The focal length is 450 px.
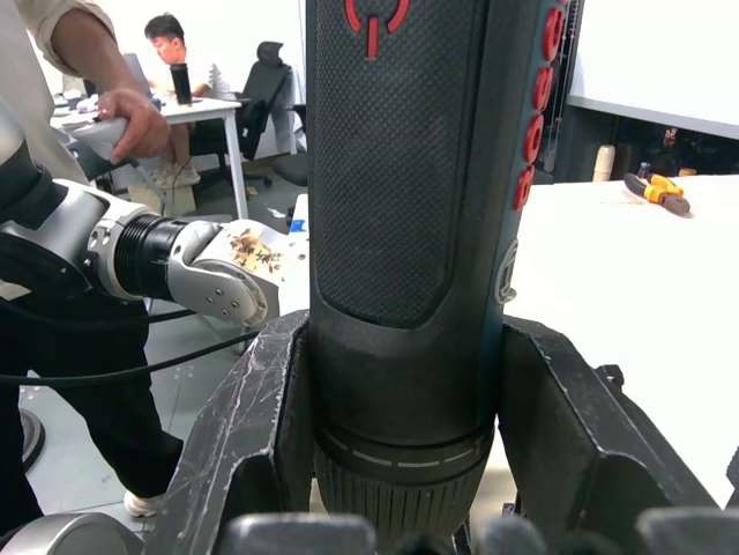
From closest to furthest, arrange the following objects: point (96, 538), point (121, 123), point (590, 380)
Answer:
point (590, 380) → point (96, 538) → point (121, 123)

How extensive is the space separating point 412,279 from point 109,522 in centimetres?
39.0

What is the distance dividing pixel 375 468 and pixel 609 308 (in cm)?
36.8

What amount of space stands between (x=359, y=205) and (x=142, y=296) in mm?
274

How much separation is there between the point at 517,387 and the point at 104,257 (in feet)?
0.90

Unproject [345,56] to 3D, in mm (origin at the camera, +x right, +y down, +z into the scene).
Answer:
(-4, -29, 61)

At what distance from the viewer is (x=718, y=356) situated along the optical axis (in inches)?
12.79

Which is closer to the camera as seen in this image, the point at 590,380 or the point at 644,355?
the point at 590,380

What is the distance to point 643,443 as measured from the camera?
0.06 m

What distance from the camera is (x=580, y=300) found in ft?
1.32

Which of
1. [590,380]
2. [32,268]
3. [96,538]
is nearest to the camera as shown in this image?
[590,380]

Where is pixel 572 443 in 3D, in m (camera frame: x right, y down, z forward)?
(0.026, 0.023, 0.061)

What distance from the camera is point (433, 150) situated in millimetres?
61

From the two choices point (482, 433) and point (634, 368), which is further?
point (634, 368)

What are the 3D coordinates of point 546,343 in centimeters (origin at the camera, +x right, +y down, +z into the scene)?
(2.8, 1.1, 7.4)

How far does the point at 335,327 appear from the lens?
0.246ft

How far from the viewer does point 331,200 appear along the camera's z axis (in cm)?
6.9

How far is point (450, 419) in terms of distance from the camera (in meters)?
0.08

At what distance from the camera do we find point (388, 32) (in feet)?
0.19

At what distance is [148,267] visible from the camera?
0.28 metres

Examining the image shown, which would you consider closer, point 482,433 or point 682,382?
point 482,433

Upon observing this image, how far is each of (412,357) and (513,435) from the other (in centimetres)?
2.6

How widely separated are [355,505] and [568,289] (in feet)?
1.25
